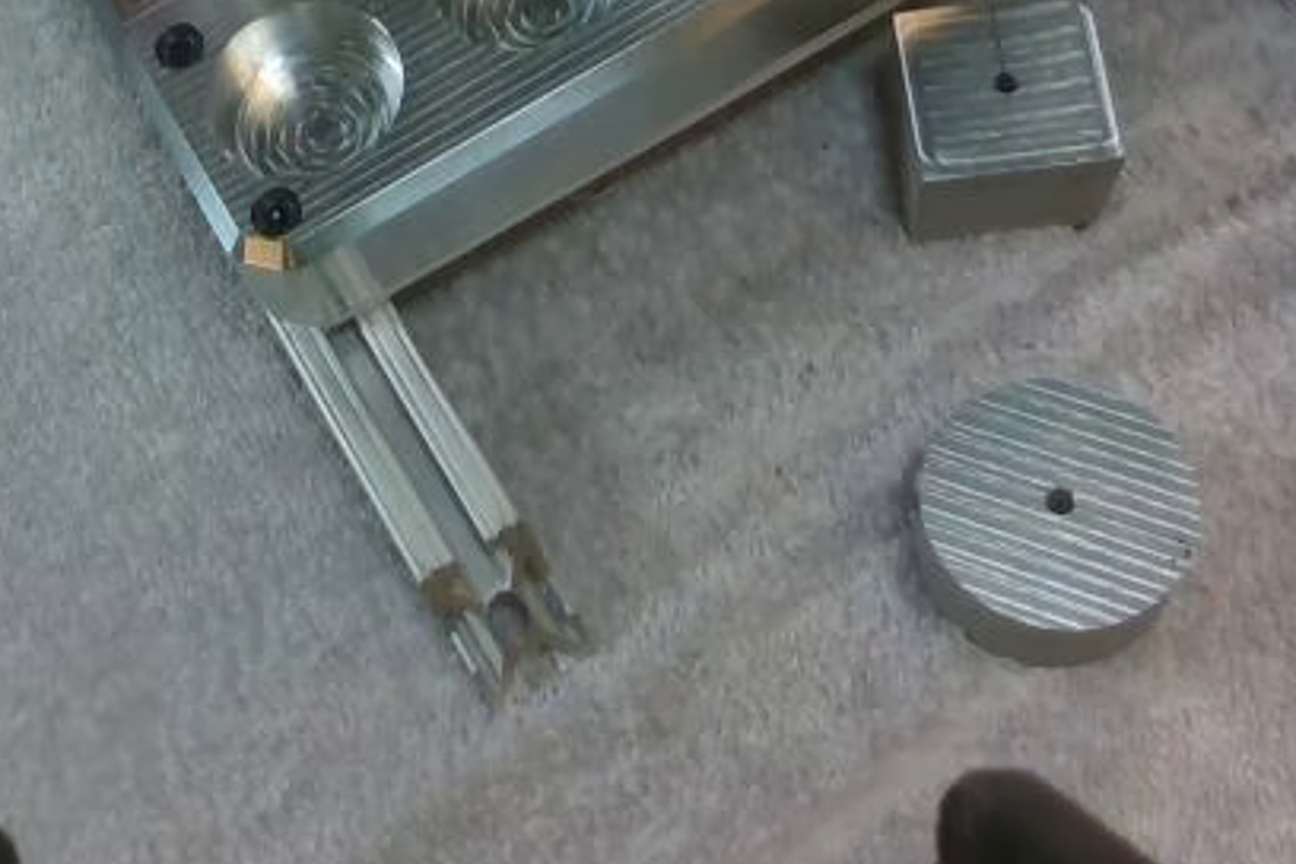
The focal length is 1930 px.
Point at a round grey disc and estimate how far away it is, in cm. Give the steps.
Location: (1059, 532)
Endpoints: (1059, 382), (1059, 662)
Span in pixels = 662 − 382 = 280 px
Real span ≈ 5.3 cm
Depth = focal length × real span ÷ span in pixels = 1930 × 5.3 ÷ 280 = 36.5 cm
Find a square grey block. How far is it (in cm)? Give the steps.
Location: (1005, 103)
Endpoints: (997, 7), (1016, 225)
Span in pixels = √((1016 − 997)² + (225 − 7)²) = 219 px
Real span ≈ 4.5 cm
Depth = focal length × real span ÷ span in pixels = 1930 × 4.5 ÷ 219 = 39.7 cm
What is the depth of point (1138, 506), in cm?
35.8
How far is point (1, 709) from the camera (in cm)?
41.6
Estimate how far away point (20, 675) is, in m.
0.418
